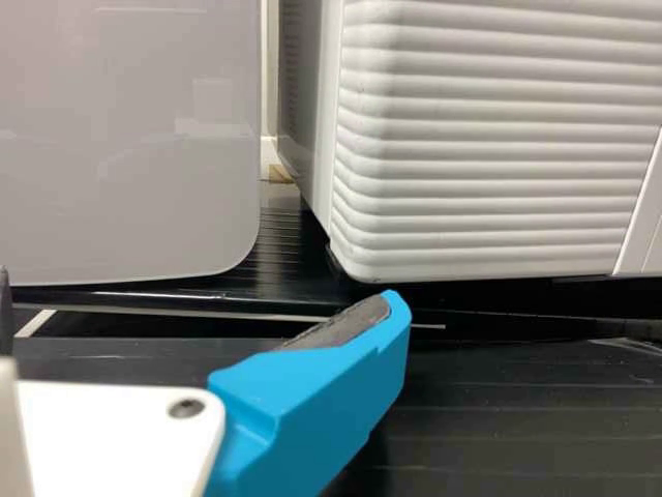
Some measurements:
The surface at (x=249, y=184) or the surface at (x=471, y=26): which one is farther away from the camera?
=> surface at (x=249, y=184)
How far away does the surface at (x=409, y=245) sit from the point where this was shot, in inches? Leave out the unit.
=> 9.3
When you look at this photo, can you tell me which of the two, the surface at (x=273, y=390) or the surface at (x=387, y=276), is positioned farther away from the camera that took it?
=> surface at (x=387, y=276)
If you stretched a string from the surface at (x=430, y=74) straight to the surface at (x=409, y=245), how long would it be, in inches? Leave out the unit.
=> 3.2
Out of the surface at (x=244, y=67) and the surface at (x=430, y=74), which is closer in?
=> surface at (x=430, y=74)
